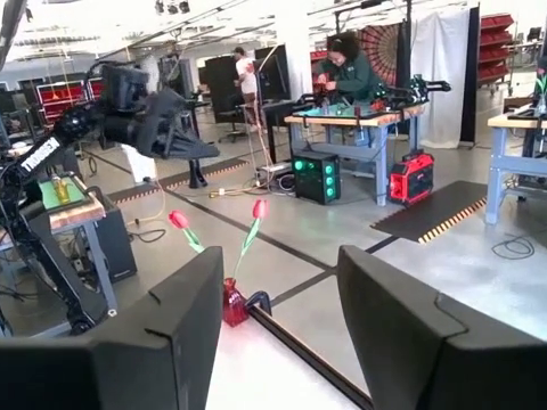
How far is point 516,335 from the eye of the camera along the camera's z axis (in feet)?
0.201

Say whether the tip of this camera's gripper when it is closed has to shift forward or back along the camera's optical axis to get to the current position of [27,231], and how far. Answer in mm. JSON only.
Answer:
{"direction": "forward", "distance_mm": 563}

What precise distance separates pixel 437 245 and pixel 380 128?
1187 mm

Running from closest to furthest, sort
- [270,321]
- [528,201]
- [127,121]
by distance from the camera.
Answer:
[127,121] → [270,321] → [528,201]

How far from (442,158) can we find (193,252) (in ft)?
11.176

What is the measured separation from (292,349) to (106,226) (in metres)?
2.230

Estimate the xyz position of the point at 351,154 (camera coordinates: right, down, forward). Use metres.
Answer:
(0.744, -0.491, 3.651)

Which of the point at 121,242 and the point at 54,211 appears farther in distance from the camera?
the point at 121,242

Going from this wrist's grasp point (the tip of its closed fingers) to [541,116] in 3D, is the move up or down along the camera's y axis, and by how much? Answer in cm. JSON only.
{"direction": "up", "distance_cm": 60.5}

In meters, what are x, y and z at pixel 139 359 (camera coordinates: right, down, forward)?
(-0.017, 0.019, 0.045)

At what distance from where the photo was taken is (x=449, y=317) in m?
0.067

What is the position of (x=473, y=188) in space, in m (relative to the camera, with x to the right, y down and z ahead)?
(1.943, -0.163, 3.771)

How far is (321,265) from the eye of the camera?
271.7cm

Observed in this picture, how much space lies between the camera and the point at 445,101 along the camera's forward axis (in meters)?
5.070

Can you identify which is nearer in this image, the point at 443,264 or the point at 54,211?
the point at 54,211

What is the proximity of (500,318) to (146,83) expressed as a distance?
7.079ft

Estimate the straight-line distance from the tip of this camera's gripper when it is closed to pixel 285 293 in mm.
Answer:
2392

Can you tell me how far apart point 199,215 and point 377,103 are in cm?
210.8

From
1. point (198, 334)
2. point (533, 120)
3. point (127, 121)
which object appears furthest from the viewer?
point (533, 120)

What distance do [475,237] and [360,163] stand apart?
1360mm

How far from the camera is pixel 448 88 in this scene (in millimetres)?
3688

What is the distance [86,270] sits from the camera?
244.0cm

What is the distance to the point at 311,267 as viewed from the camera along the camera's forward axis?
2.718 metres

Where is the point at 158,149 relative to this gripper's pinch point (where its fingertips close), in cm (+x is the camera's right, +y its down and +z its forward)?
(-18.6, -10.7, 47.1)

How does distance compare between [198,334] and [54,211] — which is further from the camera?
[54,211]

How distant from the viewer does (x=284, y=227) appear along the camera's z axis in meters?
3.445

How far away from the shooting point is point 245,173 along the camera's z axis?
5.139m
